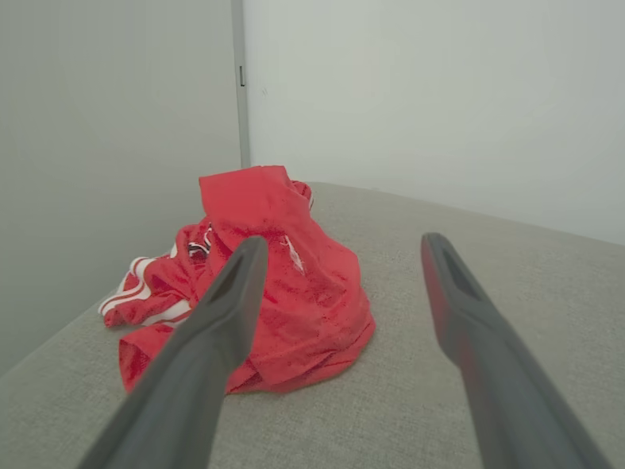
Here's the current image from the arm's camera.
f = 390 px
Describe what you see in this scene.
A crumpled red piece of clothing with white stripes lies on a plain grey surface, with pale, plain walls or panels behind it. Two dark gripper fingers reach in from the bottom of the view, open and empty. Nothing else is lying on the surface.

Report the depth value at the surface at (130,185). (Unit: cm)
59.2

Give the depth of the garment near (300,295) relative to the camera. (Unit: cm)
25.7

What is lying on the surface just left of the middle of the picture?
A crumpled red garment with white stripes

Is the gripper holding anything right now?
No, its two fingers are open with nothing held between them.

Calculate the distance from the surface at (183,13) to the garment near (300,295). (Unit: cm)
52.9

